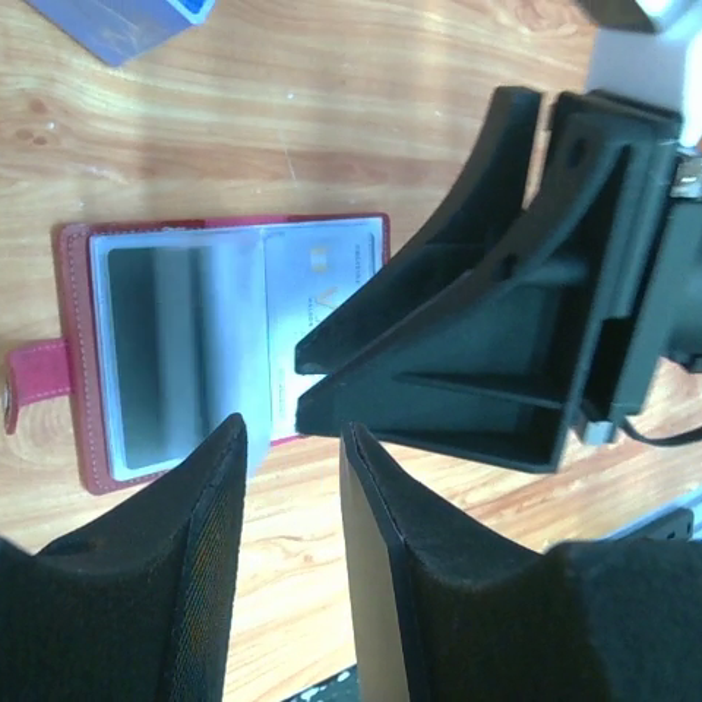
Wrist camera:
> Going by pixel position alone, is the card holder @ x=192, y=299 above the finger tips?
Yes.
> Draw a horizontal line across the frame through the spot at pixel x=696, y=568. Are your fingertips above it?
Yes.
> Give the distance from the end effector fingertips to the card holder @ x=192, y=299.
It's 12.0 cm.
